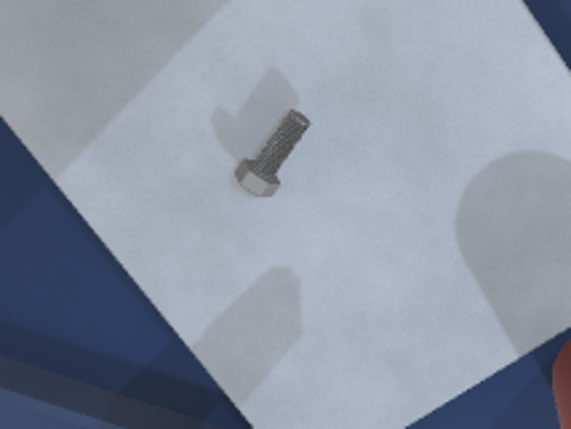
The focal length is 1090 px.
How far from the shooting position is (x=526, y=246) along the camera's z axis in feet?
1.140

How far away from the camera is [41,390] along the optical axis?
16.02 inches

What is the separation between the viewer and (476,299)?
0.356m

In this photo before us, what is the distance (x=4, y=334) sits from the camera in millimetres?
418

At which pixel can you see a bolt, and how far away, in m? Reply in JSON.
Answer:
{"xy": [270, 158], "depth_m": 0.340}

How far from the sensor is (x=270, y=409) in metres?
0.379
